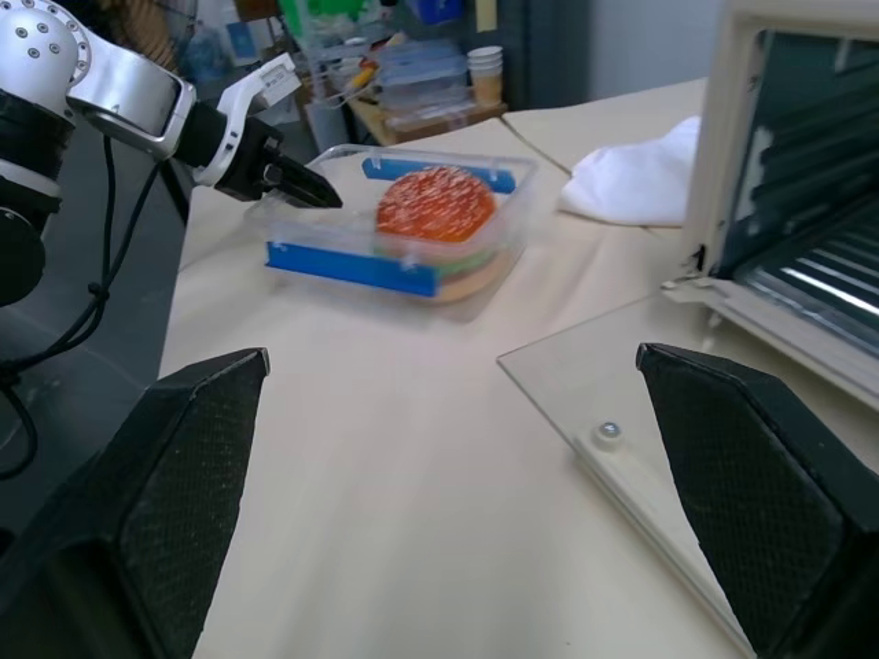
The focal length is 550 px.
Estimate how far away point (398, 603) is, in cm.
22.7
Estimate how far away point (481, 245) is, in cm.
36.7
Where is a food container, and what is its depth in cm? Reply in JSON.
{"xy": [334, 243], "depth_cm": 37.2}
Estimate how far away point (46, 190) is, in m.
0.33
